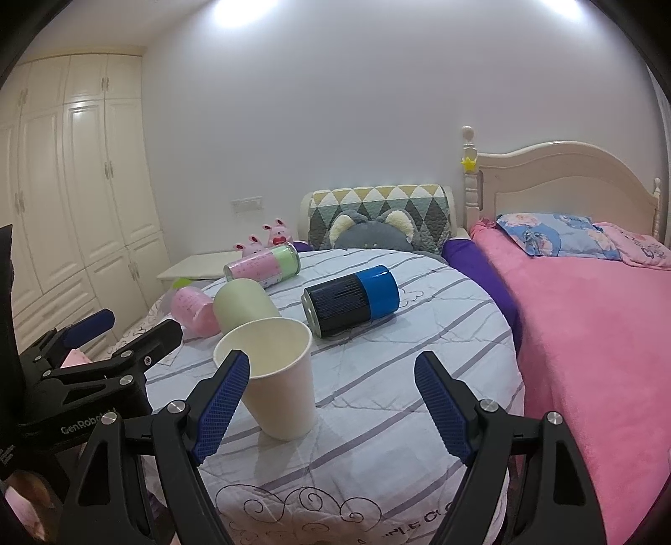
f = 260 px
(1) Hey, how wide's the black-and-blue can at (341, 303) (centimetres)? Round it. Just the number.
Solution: 6
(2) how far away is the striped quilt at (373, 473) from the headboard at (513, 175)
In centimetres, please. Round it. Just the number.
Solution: 137
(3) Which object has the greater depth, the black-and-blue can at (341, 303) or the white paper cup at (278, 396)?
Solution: black-and-blue can
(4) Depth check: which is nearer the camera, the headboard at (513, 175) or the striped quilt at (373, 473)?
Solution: striped quilt
